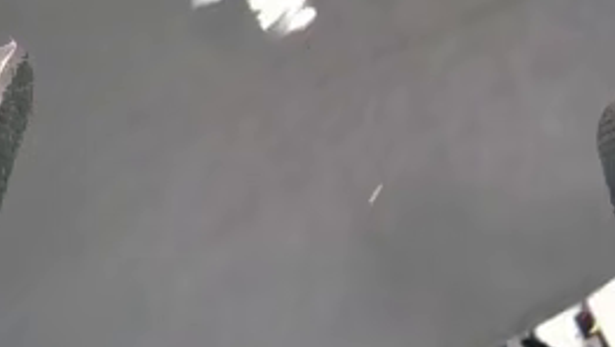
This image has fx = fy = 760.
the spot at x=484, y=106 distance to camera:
36 centimetres
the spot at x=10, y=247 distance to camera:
34 centimetres
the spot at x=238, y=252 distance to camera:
35 centimetres
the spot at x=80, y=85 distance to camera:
34 centimetres
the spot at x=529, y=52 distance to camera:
36 centimetres
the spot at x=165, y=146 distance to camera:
34 centimetres
